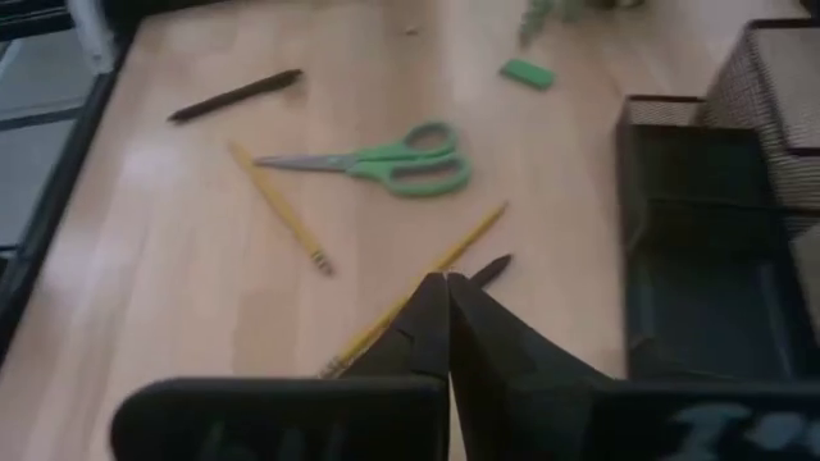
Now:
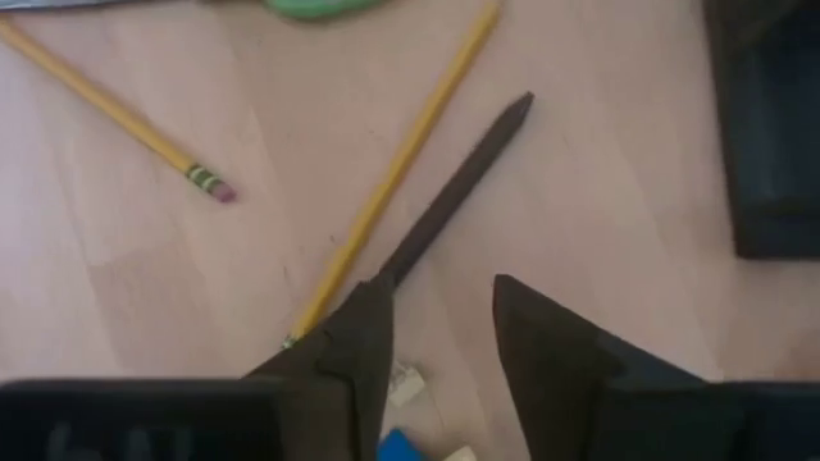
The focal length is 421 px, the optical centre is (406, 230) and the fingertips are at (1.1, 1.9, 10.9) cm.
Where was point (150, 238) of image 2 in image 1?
[279, 284]
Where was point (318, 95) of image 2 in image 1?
[395, 232]
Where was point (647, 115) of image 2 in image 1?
[579, 282]
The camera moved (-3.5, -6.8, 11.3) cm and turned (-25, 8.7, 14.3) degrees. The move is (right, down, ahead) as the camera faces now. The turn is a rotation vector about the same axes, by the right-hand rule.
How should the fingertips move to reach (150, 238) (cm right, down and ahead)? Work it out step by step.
Same point in image 1: (279, 284)
Lens distortion: small
With the camera's turn undone = (279, 284) rotated by (25, -8.7, -14.3) degrees = (196, 137)
Disparity in y = 137 - 238 = -101 px
Pixels from centre = 137 - 230 = -93 px
Depth = (focal length * move down - pixels from centre * move ahead) / disparity = (421 * (-6.8) - (-93) * 11.3) / (-101) = (-2862.8 - (-1050.9)) / (-101) = -1811.9 / (-101) = 17.9 cm
Right of the camera = (x - centre x) * depth / focal length = (150 - 406) * 17.9 / 421 = -10.9 cm
Down from the camera = (y - centre y) * depth / focal length = (238 - 230) * 17.9 / 421 = 0.3 cm
From the fingertips = (right, down, depth) - fingertips = (-10.9, 0.3, 17.9) - (1.1, 1.9, 10.9) = (-12.0, -1.6, 7.0) cm
Is that point where the fingertips would close? no
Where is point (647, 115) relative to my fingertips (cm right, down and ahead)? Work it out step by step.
Same point in image 1: (579, 282)
Lens distortion: small
With the camera's turn undone = (579, 282) rotated by (25, -8.7, -14.3) degrees = (500, 59)
Disparity in x = 500 - 647 = -147 px
Pixels from centre = 500 - 406 = 94 px
Depth = (focal length * move right - pixels from centre * move ahead) / disparity = (421 * (-3.5) - 94 * 11.3) / (-147) = (-1473.5 - 1062.2) / (-147) = -2535.7 / (-147) = 17.2 cm
Right of the camera ~ 10.0 cm
Down from the camera ~ -4.7 cm
From the fingertips = (right, down, depth) - fingertips = (10.0, -4.7, 17.2) - (1.1, 1.9, 10.9) = (8.9, -6.6, 6.3) cm
Is that point where the fingertips would close? no
